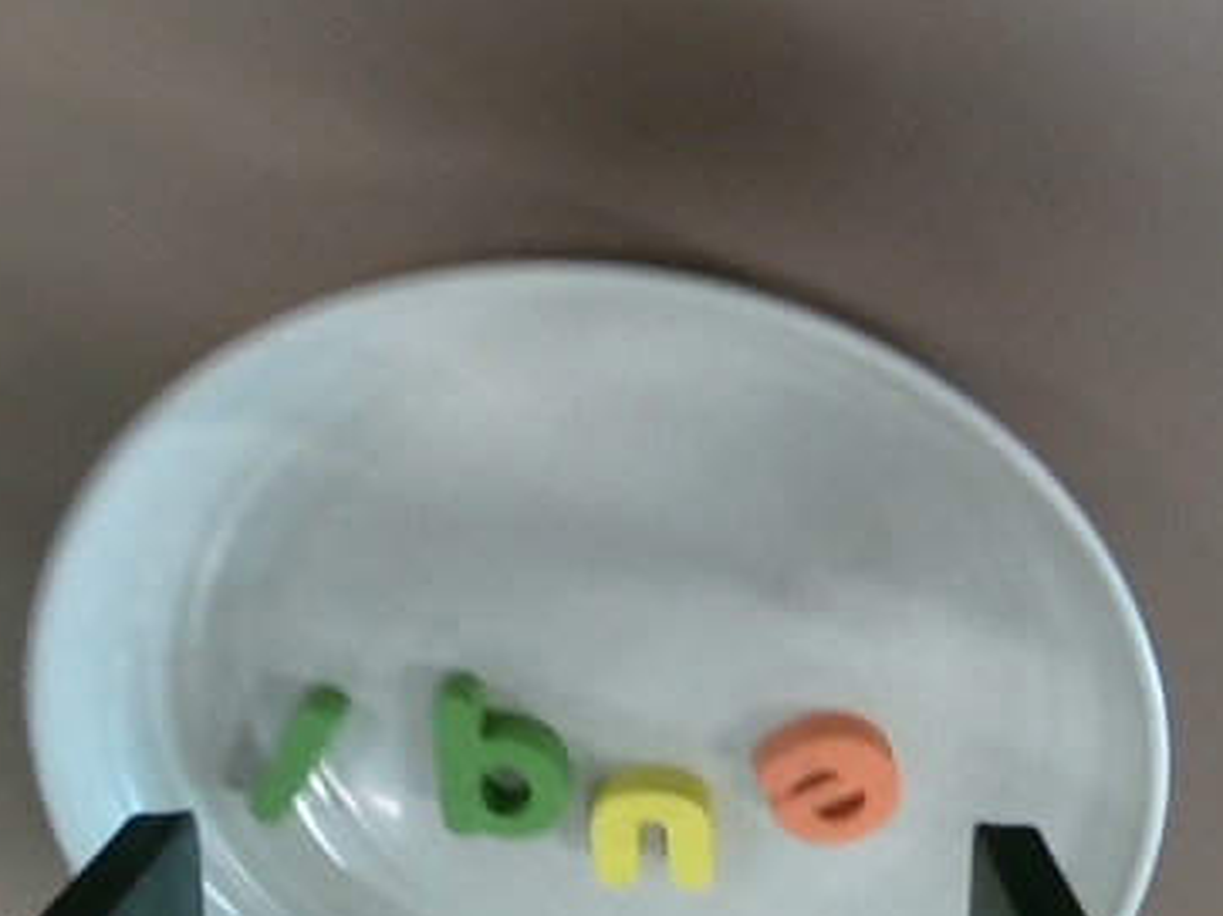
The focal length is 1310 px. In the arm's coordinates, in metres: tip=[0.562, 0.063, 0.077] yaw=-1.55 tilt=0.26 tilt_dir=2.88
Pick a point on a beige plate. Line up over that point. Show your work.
Beige plate: pixel (606, 373)
Going straight down, the gripper lands at: (650, 552)
Offset right in the image ≈ -0.007 m
Offset up in the image ≈ 0.035 m
Image right, in the arm's axes = (cos(yaw), sin(yaw)) = (cos(-1.55), sin(-1.55)) = (0.021, -1.000)
Image up, in the arm's axes = (-sin(yaw), cos(yaw)) = (1.000, 0.021)
Move = offset right · image right + offset up · image up = -0.007 · (0.021, -1.000) + 0.035 · (1.000, 0.021) = (0.035, 0.008) m
Goal = tip + move = (0.562, 0.063) + (0.035, 0.008) = (0.597, 0.071) m
Length of the move = √(0.035² + 0.008²) = 0.036 m
Lined up before the move (within 0.02 m)? 0.036 ≥ 0.02, so no
